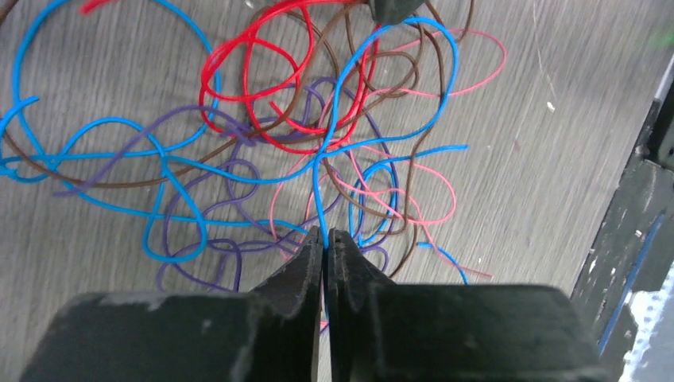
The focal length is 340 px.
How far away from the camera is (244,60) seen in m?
0.155

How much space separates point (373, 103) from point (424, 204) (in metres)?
0.070

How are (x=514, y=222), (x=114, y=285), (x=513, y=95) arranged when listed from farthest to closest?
1. (x=514, y=222)
2. (x=513, y=95)
3. (x=114, y=285)

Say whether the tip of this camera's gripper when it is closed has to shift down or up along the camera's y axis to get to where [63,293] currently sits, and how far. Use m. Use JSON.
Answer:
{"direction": "down", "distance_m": 0.027}

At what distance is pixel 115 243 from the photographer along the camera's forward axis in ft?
0.508

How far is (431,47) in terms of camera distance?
18.5cm

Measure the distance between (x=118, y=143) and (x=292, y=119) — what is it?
7.7 centimetres

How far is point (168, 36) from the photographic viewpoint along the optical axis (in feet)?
0.472

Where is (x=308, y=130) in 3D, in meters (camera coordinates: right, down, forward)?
(-0.014, -0.030, 0.169)

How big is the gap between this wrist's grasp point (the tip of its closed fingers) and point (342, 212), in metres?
0.041

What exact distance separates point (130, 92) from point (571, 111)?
0.262m

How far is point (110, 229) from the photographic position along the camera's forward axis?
15.3 centimetres

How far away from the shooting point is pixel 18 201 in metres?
0.139

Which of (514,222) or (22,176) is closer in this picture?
(22,176)

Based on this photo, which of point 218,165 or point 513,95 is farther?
point 513,95

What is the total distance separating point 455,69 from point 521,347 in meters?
0.187

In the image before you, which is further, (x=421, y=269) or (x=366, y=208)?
(x=421, y=269)

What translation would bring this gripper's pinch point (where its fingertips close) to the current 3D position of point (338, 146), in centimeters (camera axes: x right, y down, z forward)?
(0.4, -4.2, 2.9)

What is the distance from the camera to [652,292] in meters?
0.309

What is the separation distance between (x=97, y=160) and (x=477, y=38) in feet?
0.663

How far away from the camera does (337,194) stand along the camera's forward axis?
0.187 metres

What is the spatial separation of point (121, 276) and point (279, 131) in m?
0.100

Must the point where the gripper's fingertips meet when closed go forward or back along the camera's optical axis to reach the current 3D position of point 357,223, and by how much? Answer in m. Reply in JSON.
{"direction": "forward", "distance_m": 0.045}

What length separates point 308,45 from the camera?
0.164m

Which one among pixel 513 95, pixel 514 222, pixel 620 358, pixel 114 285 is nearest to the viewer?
pixel 114 285

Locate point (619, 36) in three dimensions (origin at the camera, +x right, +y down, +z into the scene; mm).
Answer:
(191, -105, 230)

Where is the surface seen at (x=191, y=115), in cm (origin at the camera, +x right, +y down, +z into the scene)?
(-6.5, -3.4, 15.4)
